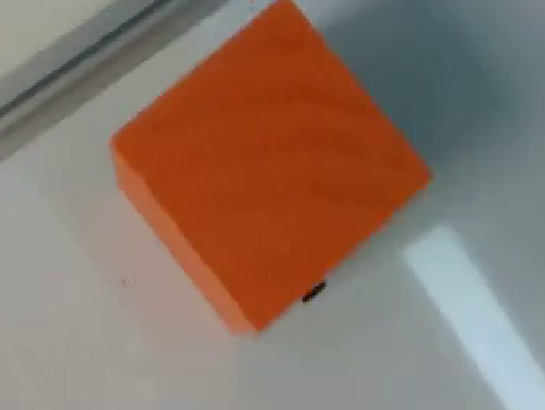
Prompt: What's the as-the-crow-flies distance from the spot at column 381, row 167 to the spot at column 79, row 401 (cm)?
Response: 10.1cm.

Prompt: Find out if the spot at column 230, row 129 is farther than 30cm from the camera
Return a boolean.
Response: False

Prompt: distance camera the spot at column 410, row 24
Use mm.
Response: 257mm.

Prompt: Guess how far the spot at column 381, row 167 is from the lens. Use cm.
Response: 19.4cm.

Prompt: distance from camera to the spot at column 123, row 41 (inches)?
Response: 9.7in.

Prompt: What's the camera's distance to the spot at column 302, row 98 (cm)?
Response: 19.5cm.

